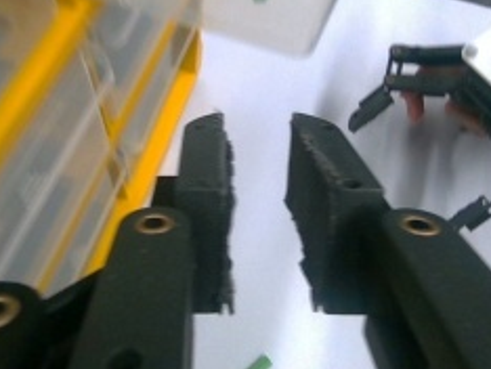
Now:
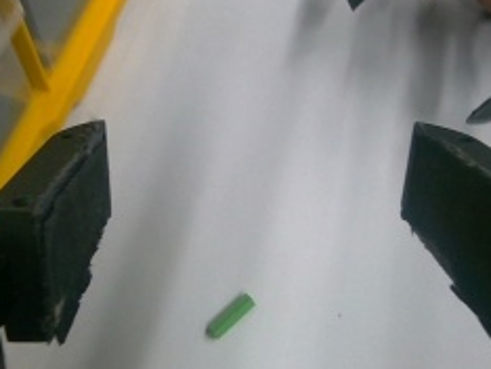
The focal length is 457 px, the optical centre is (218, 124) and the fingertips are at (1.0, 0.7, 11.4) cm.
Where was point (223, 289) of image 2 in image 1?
[249, 349]
